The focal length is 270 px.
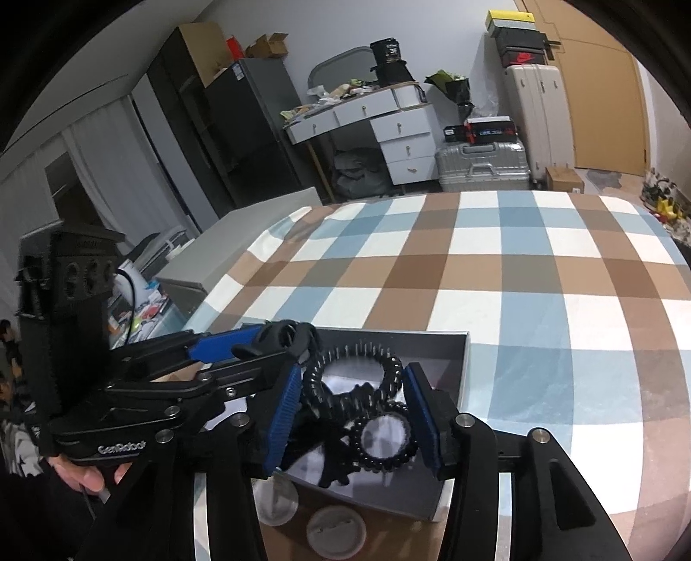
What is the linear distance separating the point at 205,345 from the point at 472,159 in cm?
133.0

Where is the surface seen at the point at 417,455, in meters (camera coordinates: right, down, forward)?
(0.042, 0.099, 0.146)

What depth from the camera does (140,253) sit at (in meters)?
1.487

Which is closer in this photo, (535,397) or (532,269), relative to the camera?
(535,397)

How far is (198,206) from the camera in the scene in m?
2.542

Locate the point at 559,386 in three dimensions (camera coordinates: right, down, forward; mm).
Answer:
(146, 61, 138)

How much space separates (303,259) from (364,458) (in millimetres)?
328

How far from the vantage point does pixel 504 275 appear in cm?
23.7

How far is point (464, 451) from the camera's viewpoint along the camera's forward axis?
0.209ft

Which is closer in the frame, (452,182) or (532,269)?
(532,269)

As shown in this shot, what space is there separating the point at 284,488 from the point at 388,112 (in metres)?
1.672

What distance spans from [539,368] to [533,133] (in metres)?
1.448

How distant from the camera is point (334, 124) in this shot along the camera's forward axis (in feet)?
4.653

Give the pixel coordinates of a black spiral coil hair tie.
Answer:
[350,371]

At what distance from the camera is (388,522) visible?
0.117 m

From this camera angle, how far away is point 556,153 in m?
0.943

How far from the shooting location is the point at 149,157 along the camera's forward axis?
2.140 m

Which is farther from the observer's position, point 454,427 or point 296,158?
point 296,158
